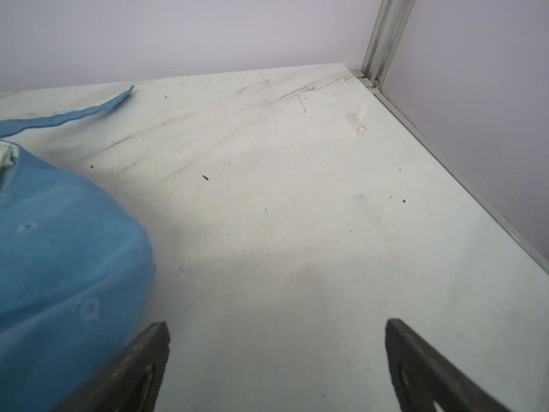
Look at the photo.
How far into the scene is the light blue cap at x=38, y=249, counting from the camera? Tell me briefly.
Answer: Around 10.9 centimetres.
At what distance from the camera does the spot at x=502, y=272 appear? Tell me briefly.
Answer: It's roughly 17.3 centimetres from the lens.
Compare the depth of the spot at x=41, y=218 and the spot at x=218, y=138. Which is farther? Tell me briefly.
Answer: That would be the spot at x=218, y=138.
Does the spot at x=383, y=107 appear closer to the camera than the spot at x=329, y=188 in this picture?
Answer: no
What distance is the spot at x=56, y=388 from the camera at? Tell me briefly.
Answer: Maybe 8.0 centimetres.
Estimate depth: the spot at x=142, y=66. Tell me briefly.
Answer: Approximately 29.5 centimetres.
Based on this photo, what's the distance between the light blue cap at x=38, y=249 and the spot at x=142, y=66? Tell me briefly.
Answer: About 27.2 centimetres, straight-line.
